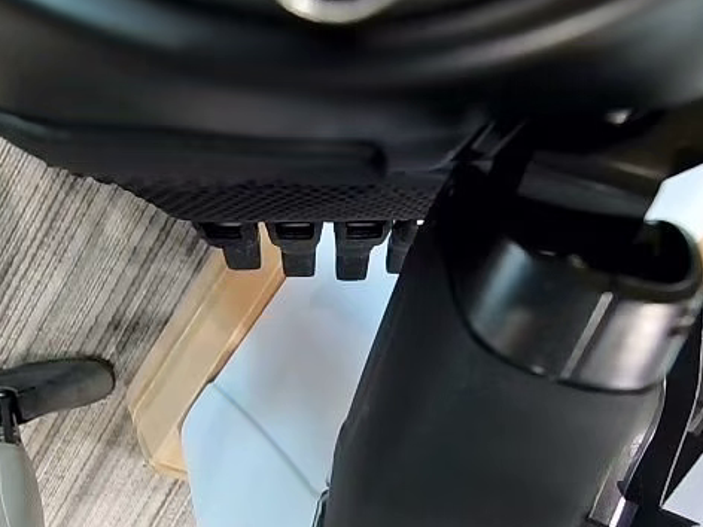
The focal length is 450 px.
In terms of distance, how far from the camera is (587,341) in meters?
0.051

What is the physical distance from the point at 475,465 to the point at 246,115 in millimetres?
52

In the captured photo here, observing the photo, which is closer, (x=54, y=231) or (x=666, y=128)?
(x=666, y=128)

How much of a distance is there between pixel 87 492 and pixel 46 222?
0.367 meters

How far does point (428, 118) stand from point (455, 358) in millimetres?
28

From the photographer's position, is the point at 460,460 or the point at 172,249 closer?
the point at 460,460

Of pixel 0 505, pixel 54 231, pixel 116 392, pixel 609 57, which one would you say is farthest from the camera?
pixel 116 392

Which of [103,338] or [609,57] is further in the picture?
[103,338]

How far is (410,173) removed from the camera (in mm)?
66

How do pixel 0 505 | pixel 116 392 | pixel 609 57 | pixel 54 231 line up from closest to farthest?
pixel 609 57, pixel 0 505, pixel 54 231, pixel 116 392

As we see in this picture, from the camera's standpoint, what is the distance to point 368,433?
2.56 inches

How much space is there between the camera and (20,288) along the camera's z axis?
1.610 feet

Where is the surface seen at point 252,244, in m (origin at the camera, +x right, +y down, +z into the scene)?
(-0.034, -0.006, 0.156)

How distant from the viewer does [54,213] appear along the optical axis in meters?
0.491

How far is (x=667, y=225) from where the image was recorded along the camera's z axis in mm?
58

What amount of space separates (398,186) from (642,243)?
0.035m

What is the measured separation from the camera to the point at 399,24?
0.045m

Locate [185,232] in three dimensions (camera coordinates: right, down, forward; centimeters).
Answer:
(-20.6, -3.7, 56.1)

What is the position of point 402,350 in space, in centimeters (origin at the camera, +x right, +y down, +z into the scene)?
(0.7, 1.2, 6.1)

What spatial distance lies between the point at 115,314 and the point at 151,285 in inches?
2.20

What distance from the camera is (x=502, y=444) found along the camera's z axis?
0.185ft

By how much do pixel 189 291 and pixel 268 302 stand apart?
7.06 inches

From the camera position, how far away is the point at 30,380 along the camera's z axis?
0.482 meters
